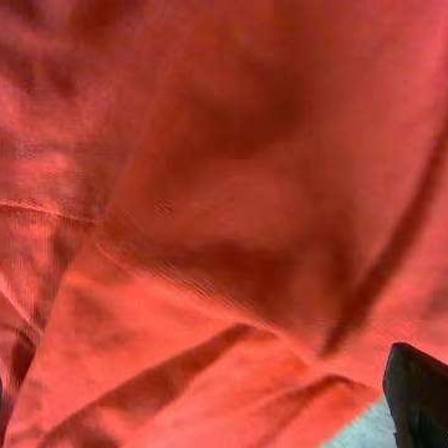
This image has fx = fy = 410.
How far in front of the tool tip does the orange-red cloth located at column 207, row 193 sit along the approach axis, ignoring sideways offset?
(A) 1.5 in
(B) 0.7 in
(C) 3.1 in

(A)

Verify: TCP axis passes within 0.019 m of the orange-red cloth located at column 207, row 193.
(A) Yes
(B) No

(B)

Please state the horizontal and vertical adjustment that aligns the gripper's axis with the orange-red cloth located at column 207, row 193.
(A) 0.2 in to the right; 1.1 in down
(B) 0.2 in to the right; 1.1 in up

(B)

